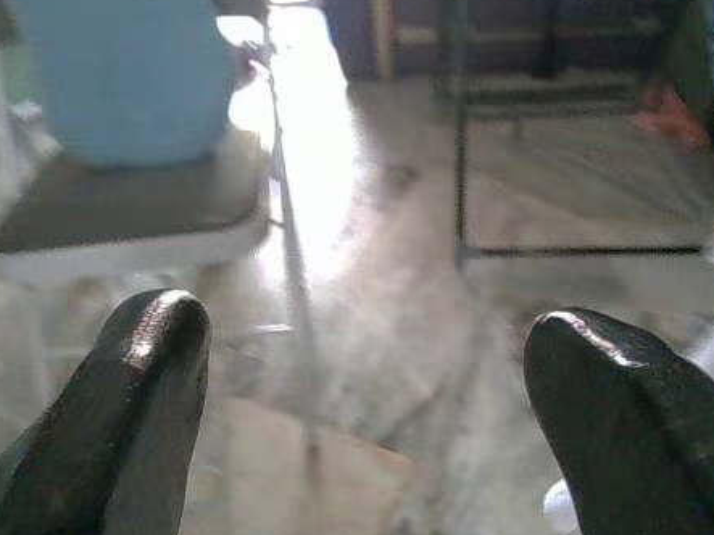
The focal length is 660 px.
Question: Say whether the chair near column 132, row 205 is located less than 400 millimeters from the camera that shot this. Format: JSON
Answer: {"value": false}

Question: Depth reading at the spot at column 340, row 334? (in mm) Format: JSON
Answer: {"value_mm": 1241}

Question: At what distance from the camera does the spot at column 387, row 477 appear? (in mm) Format: JSON
Answer: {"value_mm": 975}

Question: Tell me the distance from the camera to the spot at column 263, row 340. (in mm) Format: JSON
Answer: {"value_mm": 1236}

Question: Can you estimate how far the chair near column 132, row 205 is from the spot at column 263, row 340? (in mm) Format: JSON
Answer: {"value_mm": 454}

Question: Let me know the depth of the spot at column 460, row 329. (in mm) Format: JSON
Answer: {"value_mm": 1232}

Question: Measure the spot at column 231, row 461 to the spot at column 387, row 477, straight line. (in mm) Format: JSON
Answer: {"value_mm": 244}

Question: Answer this for the image: the spot at column 236, row 197 closer to the camera than the spot at column 231, row 461? Format: JSON
Answer: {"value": true}

